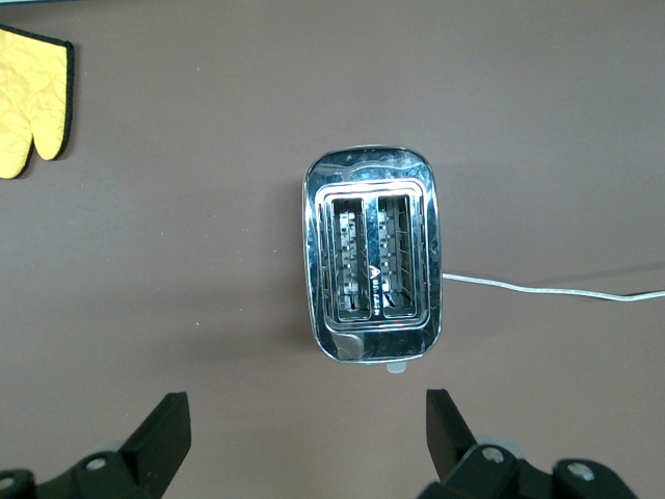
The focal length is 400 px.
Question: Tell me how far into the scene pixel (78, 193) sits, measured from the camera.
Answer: 634 millimetres

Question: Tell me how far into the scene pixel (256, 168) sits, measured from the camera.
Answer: 628 millimetres

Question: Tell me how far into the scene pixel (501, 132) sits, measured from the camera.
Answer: 621 millimetres

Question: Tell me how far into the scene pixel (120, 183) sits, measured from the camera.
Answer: 632 millimetres

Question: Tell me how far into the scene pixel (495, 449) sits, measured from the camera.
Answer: 105 millimetres

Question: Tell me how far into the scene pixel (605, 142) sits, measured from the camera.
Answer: 620 millimetres

